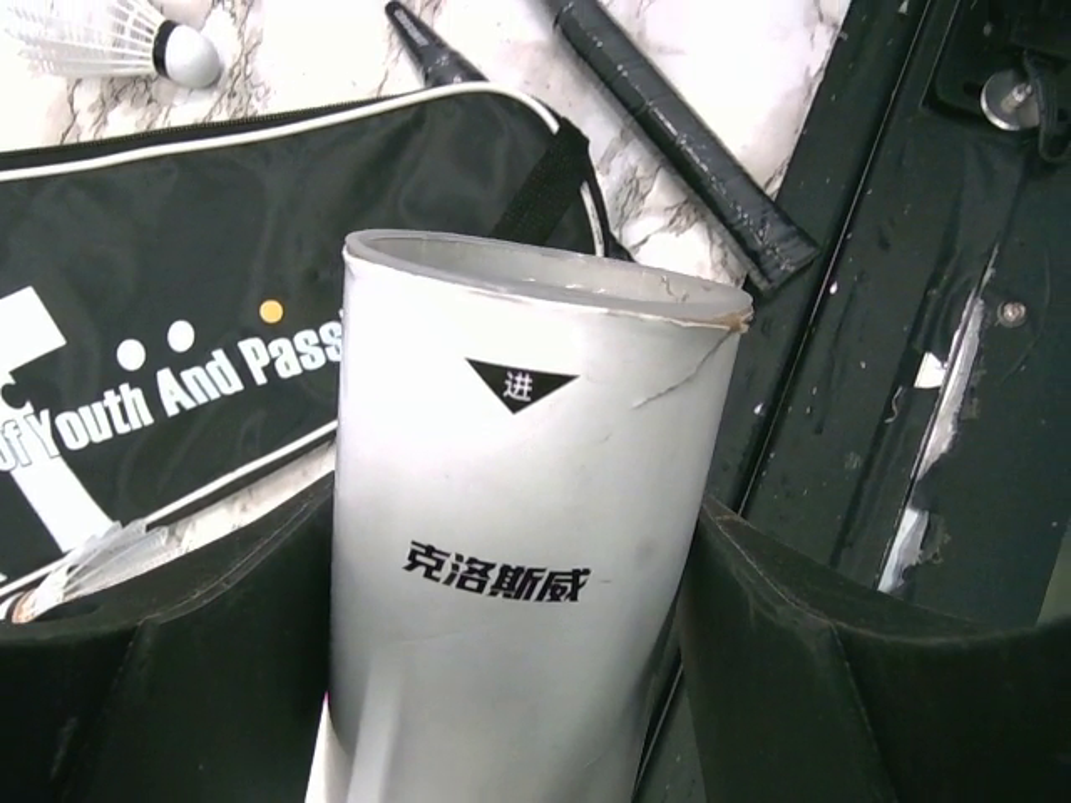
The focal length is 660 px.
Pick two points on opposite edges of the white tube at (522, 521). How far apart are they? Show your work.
Physical span: about 5.8 cm
Edges: (336, 514), (694, 529)
Apparent span = sqrt((694 - 336)^2 + (529 - 514)^2) = 358 px
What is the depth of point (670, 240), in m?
0.301
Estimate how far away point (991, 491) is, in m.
0.273
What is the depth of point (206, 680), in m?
0.081
